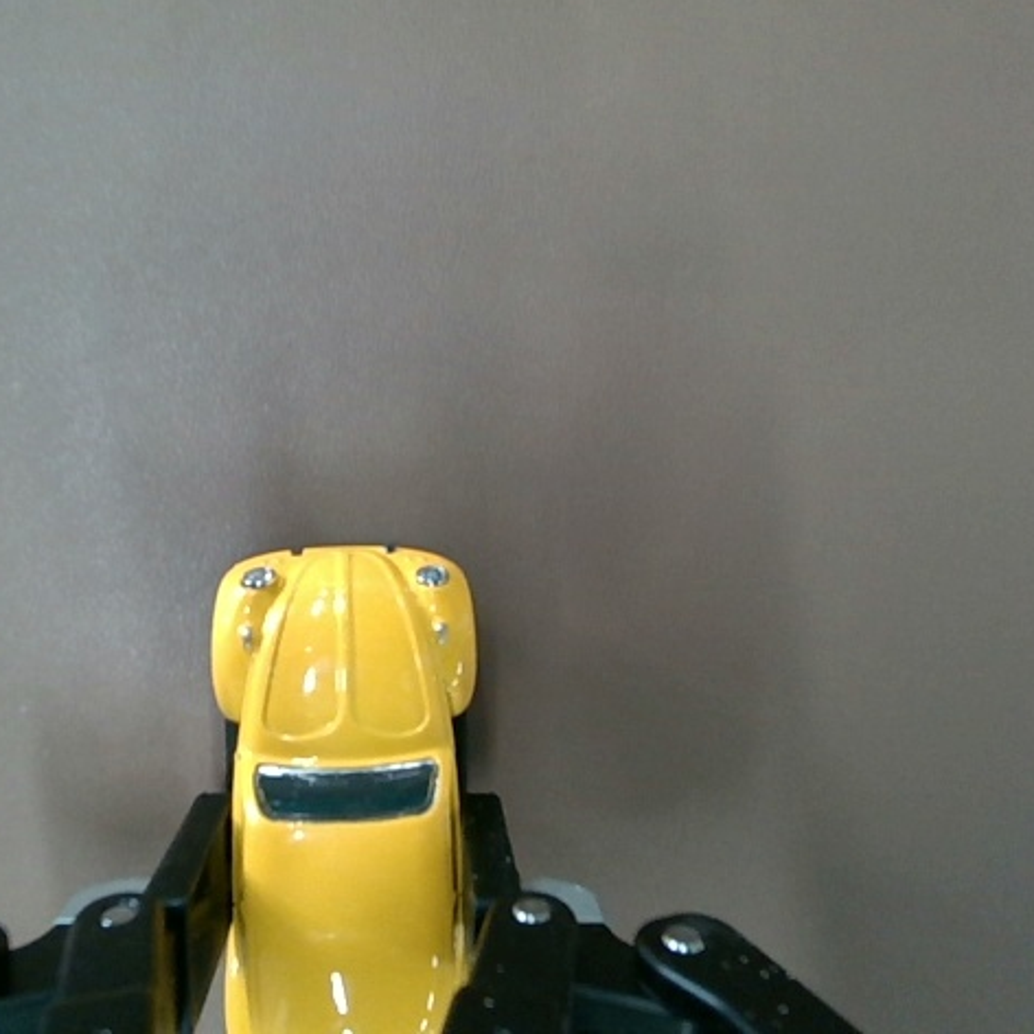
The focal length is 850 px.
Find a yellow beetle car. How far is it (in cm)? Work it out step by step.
Position in the image: (340, 645)
Edges: (233, 789), (458, 789)
Apparent size = 458 - 233 = 225 px
Actual size ≈ 3.6 cm
Depth = focal length · actual size / apparent size = 850 · 3.6 / 225 = 13.6 cm
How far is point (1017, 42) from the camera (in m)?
0.170
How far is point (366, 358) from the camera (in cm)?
16.2
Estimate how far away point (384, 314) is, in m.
0.162
